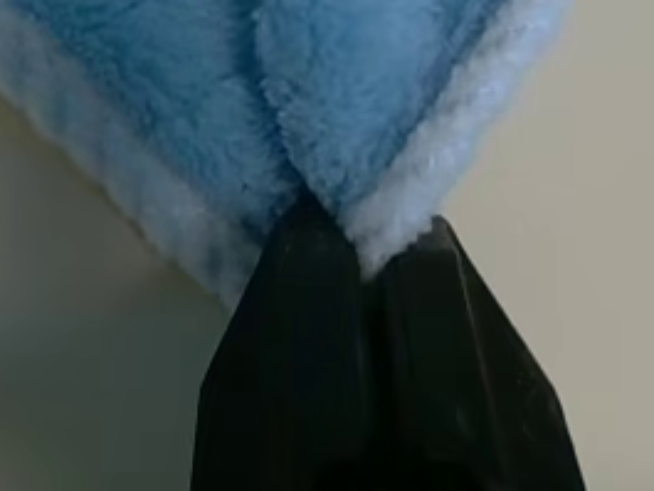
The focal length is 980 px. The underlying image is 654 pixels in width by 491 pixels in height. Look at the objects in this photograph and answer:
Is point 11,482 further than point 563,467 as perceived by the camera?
Yes

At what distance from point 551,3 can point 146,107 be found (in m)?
0.048

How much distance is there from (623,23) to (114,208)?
7.0cm

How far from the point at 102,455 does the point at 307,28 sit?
0.191 ft

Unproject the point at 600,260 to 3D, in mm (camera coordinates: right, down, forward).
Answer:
(35, 2, 129)

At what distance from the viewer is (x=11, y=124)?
0.115 meters

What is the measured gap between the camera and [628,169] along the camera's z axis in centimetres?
12.9

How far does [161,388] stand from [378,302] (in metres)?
0.039

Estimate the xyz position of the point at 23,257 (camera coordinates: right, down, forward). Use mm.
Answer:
(-38, 2, 121)

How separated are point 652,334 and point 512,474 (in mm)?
61

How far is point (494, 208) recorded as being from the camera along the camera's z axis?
12.7 centimetres

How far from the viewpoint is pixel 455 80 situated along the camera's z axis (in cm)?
10.9

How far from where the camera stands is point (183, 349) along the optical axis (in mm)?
123

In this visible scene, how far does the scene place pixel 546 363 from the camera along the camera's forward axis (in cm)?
12.8

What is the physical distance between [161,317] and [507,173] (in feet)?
0.157

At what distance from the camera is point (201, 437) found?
7.9 centimetres

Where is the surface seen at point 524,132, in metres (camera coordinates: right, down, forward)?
(0.025, -0.015, 0.127)

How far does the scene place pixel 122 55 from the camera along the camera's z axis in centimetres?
11.0

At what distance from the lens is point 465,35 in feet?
0.365

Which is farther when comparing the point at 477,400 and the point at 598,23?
the point at 598,23
